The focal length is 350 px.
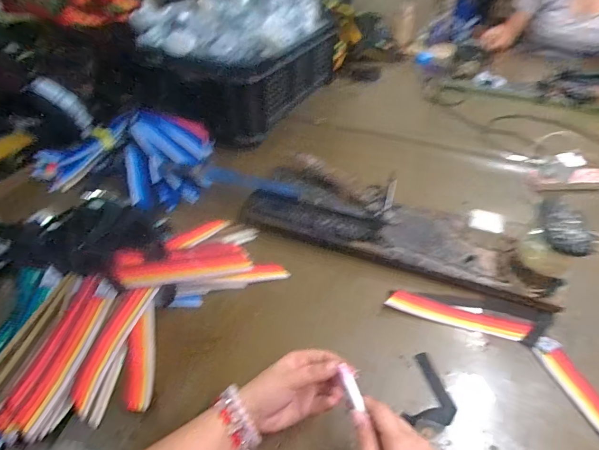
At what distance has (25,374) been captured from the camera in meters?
0.417

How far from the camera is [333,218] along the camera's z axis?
2.004 ft

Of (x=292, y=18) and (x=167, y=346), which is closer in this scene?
(x=167, y=346)

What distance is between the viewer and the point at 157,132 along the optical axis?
2.362 ft

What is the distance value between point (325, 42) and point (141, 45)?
1.671 feet

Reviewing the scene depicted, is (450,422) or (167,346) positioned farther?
(167,346)

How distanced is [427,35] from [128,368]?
5.429 feet

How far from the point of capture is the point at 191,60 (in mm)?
756

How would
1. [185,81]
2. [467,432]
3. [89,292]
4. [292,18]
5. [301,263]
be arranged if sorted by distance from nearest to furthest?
[467,432], [89,292], [301,263], [185,81], [292,18]

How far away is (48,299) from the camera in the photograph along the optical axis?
18.47 inches

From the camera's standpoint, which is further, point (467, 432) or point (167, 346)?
point (167, 346)

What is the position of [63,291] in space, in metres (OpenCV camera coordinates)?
(-0.330, 0.093, 0.482)

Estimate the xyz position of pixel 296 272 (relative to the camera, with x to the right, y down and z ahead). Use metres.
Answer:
(-0.006, 0.078, 0.582)

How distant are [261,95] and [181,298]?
0.530 meters

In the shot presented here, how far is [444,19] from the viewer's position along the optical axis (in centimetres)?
155.3

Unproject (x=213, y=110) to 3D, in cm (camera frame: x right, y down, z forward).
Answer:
(-19.3, -25.6, 78.5)

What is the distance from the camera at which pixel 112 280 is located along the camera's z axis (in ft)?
1.565

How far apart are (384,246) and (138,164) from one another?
19.83 inches

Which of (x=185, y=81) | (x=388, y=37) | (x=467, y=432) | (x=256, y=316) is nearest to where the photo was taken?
(x=467, y=432)

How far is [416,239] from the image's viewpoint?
1.946ft

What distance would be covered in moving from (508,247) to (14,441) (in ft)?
2.339

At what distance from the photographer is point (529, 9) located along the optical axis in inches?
57.33

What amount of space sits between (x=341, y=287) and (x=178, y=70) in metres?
0.577
